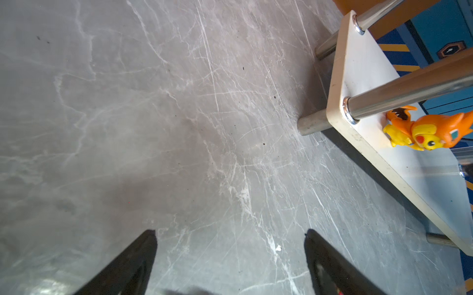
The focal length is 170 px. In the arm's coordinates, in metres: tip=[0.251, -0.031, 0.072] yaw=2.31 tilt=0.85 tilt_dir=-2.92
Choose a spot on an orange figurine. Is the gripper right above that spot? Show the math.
Orange figurine: pixel (422, 134)
Where the gripper would land: (194, 221)
Offset right in the picture ≈ 0.222 m
Offset up in the picture ≈ 0.079 m
Picture right, in the arm's axes = (cos(yaw), sin(yaw)) = (cos(2.31), sin(2.31)) = (-0.674, 0.739)
Picture up, in the arm's axes = (-sin(yaw), cos(yaw)) = (-0.739, -0.674)
Move = offset right · picture right + offset up · picture up = 0.222 · (-0.674, 0.739) + 0.079 · (-0.739, -0.674) = (-0.208, 0.111) m
New position = tip + move = (0.251, -0.031) + (-0.208, 0.111) = (0.043, 0.080) m
Length of the move = √((-0.208)² + 0.111²) = 0.236 m
Lined up (within 0.02 m)? 0.236 ≥ 0.02, so no
